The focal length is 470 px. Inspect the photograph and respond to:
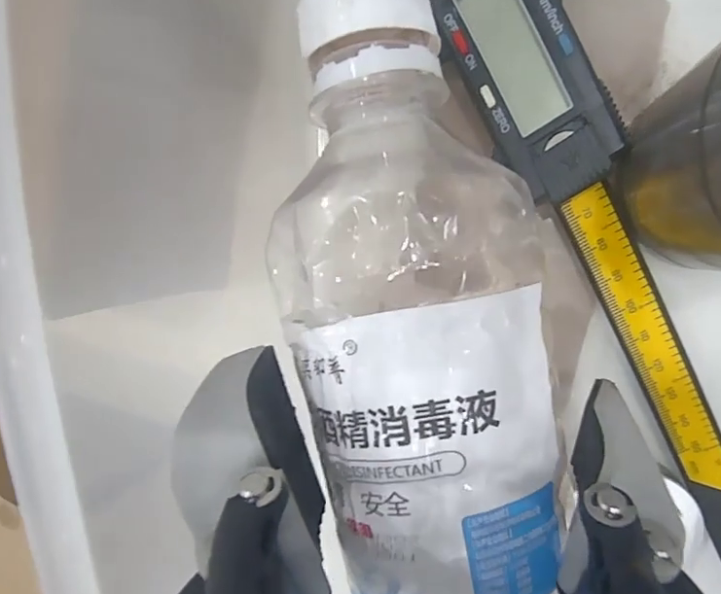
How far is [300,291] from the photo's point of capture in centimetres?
9.7

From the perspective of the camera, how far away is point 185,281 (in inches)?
7.06

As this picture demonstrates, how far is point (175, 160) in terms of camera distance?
17.4 cm

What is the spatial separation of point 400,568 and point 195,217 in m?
0.14

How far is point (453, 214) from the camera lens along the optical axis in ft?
0.29

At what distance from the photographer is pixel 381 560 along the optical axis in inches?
3.58

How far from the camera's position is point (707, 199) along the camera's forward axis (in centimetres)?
7.7

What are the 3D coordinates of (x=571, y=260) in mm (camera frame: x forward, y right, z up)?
(138, 64, 12)

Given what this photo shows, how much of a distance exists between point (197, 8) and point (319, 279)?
12.0 centimetres

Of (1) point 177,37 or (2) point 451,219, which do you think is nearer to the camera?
(2) point 451,219

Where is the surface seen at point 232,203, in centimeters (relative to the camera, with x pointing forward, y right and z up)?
(17.0, -4.2, 3.0)

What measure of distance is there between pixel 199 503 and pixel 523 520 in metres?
0.07

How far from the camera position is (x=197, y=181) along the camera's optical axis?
173 mm

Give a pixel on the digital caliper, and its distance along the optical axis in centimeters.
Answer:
(558,168), 12.3 centimeters

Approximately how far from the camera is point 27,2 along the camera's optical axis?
18.4 centimetres

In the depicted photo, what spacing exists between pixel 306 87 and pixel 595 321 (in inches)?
4.54

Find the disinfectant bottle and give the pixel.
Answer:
(404, 235)

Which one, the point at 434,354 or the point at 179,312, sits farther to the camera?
the point at 179,312

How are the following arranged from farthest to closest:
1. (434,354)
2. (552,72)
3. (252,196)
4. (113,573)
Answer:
(113,573), (252,196), (552,72), (434,354)
